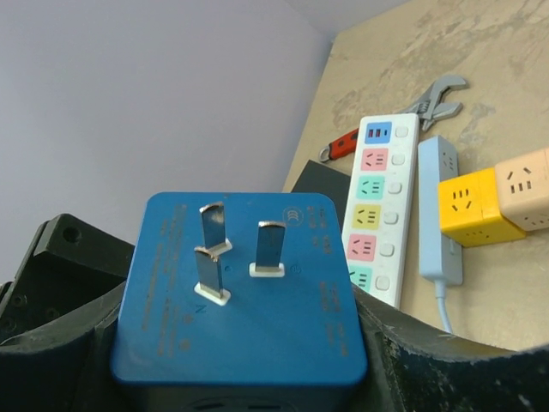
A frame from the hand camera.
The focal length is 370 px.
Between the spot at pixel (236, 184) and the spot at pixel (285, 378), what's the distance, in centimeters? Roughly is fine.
about 64 centimeters
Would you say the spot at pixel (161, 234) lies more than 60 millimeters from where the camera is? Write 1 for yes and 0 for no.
1
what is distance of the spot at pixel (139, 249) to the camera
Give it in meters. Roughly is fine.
about 0.10 meters
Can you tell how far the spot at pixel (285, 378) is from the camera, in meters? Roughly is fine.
about 0.08 meters
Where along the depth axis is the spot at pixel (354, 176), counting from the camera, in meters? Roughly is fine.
about 0.52 meters
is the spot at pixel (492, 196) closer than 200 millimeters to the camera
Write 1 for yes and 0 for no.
0
